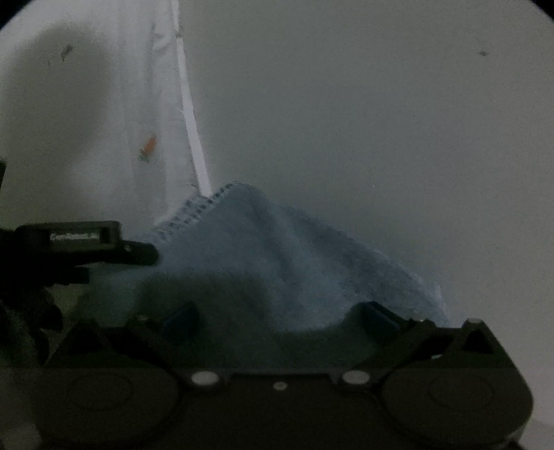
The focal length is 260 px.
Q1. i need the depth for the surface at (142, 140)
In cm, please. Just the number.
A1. 39.2

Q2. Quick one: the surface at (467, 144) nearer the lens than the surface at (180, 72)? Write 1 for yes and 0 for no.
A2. 1

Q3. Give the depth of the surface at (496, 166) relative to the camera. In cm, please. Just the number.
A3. 15.1

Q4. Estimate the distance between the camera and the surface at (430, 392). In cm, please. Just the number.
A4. 4.5

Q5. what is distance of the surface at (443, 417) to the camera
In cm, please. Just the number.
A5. 3.6

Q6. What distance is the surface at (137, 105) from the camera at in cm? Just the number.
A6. 35.9

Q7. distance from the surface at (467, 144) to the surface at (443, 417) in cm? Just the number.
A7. 21.6

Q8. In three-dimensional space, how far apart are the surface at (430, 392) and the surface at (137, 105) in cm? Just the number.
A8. 50.8

